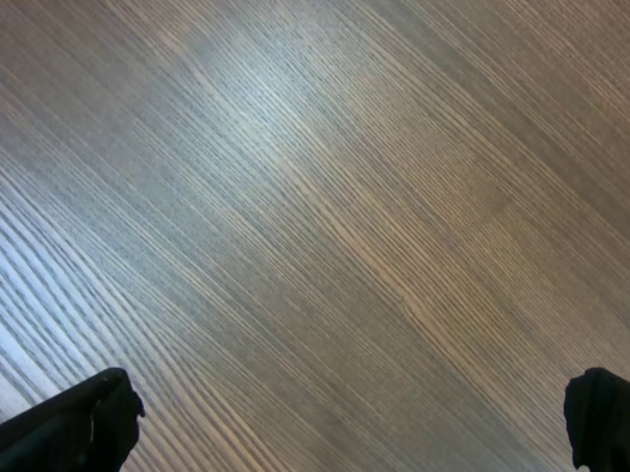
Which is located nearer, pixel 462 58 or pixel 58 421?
pixel 58 421

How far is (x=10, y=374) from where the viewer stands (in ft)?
1.011

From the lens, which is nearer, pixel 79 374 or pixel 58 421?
pixel 58 421

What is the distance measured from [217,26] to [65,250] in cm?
17.3

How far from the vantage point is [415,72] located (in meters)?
0.290

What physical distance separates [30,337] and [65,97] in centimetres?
15.4

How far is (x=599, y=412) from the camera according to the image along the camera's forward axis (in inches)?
3.30

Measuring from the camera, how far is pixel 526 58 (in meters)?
0.285

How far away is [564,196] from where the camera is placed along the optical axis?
0.282 m

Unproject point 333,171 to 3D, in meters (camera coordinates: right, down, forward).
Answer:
(0.013, -0.042, 0.294)

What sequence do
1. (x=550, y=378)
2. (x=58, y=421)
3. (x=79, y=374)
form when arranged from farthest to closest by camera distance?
(x=79, y=374)
(x=550, y=378)
(x=58, y=421)

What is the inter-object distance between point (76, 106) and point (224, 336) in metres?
0.174

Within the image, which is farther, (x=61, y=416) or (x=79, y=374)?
(x=79, y=374)

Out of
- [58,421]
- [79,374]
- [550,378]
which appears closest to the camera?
[58,421]

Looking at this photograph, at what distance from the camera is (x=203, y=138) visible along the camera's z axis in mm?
300

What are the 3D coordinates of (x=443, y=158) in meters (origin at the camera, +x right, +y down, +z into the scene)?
(0.083, -0.050, 0.289)

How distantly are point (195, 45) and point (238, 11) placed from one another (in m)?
0.036

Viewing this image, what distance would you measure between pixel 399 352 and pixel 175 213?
16.8 cm

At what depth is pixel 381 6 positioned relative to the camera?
0.959ft

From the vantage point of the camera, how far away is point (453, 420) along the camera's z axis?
0.943 feet

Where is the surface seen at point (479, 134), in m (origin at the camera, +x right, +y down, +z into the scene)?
(0.107, -0.066, 0.287)

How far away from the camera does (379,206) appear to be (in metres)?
0.291

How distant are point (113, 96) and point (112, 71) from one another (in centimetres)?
1.6
